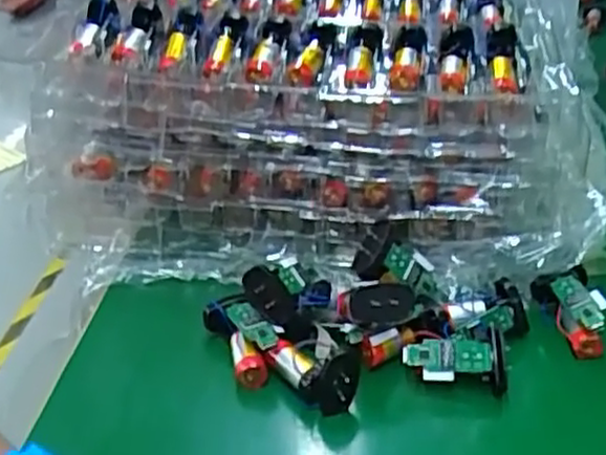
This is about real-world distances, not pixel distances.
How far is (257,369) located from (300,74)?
162mm

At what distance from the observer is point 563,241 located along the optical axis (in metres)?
0.409

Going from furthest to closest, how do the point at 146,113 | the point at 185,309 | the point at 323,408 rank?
the point at 185,309, the point at 146,113, the point at 323,408

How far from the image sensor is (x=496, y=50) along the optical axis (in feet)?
1.393

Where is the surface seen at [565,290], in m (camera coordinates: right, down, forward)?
(0.149, 0.036, 0.417)

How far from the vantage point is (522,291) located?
43.0cm

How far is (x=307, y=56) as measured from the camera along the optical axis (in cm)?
42.5

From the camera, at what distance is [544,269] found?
1.376 feet

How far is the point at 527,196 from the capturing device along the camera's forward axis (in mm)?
431

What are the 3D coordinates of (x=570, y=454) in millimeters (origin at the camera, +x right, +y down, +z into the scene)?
(168, 142, 469)

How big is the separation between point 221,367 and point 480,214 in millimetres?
188

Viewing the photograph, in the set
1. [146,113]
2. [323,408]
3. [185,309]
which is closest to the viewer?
[323,408]

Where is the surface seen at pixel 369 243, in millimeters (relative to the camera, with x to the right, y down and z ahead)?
(36, 9, 405)

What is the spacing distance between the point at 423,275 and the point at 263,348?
9.9 cm

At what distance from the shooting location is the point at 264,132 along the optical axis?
1.330 ft

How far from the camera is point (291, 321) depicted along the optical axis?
40.1 centimetres

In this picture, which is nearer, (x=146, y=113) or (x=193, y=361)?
(x=146, y=113)

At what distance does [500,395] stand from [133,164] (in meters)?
0.252

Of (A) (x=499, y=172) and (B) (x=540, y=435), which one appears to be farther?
(B) (x=540, y=435)

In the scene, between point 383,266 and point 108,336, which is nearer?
point 383,266

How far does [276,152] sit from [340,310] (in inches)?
3.75

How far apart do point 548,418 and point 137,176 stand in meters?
0.300

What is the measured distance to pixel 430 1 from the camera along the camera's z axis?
51.6cm
